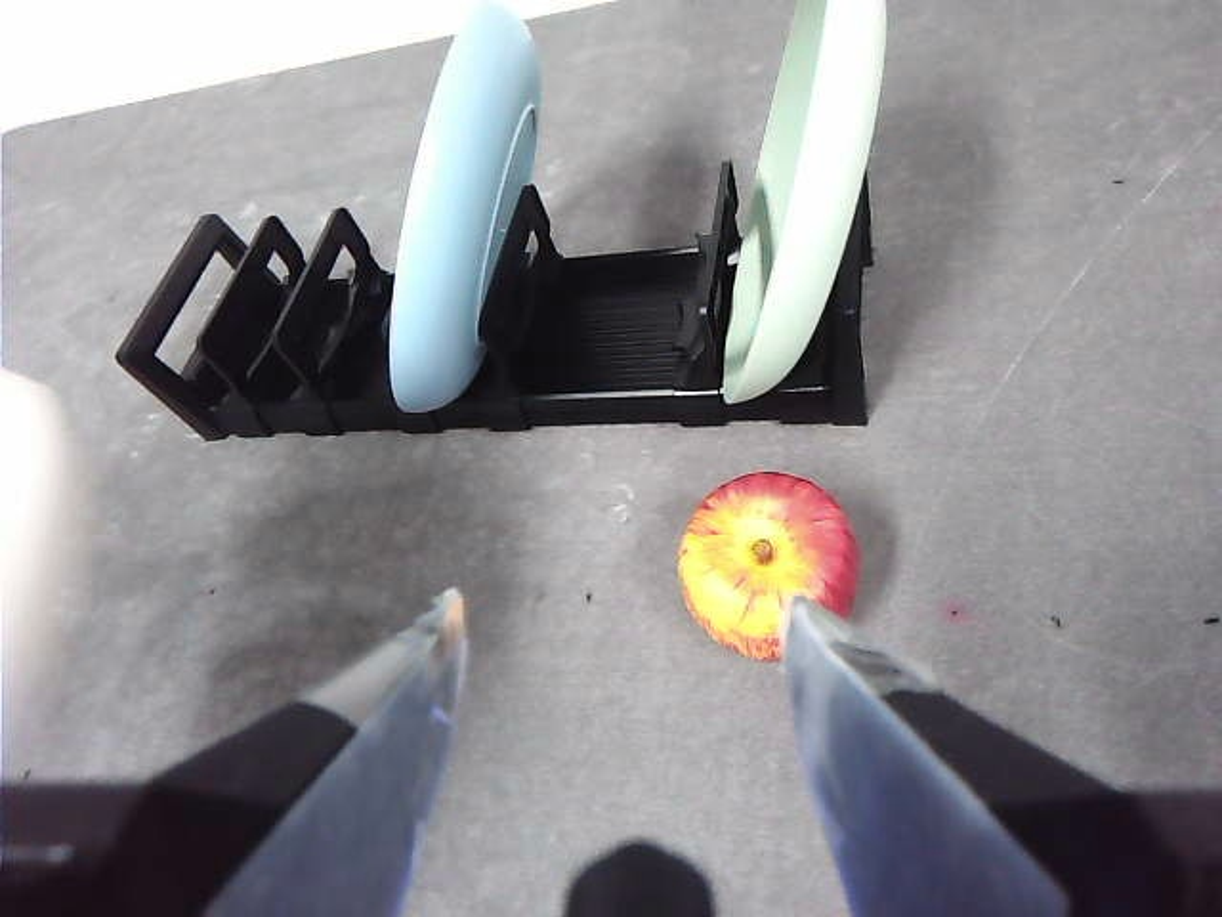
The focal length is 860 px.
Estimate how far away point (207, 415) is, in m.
0.520
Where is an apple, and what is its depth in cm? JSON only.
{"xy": [770, 539], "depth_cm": 32.2}
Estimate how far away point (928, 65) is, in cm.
54.7
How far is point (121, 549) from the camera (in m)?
0.503
